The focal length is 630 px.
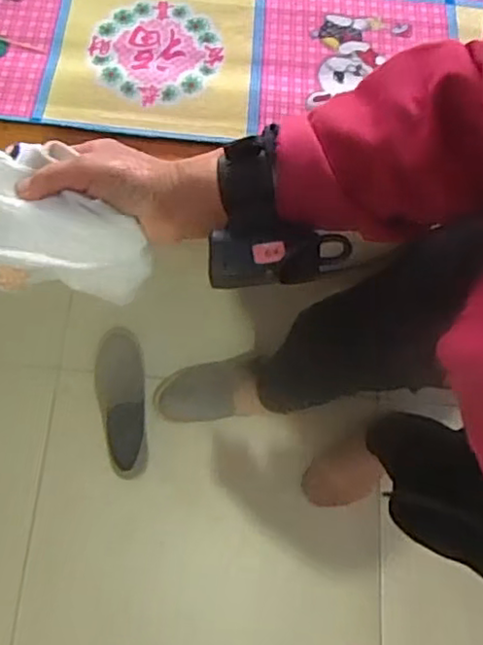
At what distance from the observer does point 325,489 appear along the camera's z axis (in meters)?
1.16

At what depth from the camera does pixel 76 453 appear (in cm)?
122.2

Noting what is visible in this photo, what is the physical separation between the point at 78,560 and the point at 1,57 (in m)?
0.88

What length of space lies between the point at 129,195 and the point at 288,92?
0.30 meters

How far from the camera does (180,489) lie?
1.22 metres

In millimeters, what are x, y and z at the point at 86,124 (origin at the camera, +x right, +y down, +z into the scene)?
(-159, -203, 607)

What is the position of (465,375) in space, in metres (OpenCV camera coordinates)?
(0.093, 0.017, 0.280)

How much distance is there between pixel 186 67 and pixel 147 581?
2.915 ft

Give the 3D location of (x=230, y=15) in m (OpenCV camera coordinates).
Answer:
(-0.012, -0.351, 0.659)

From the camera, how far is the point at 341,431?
1163 mm

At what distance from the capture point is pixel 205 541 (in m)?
1.20

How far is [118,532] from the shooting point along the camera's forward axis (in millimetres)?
1216

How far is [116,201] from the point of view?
0.41 metres

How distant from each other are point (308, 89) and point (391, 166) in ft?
1.03

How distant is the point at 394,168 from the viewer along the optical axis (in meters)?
0.37

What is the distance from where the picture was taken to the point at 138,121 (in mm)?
614

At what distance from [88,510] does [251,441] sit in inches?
12.28
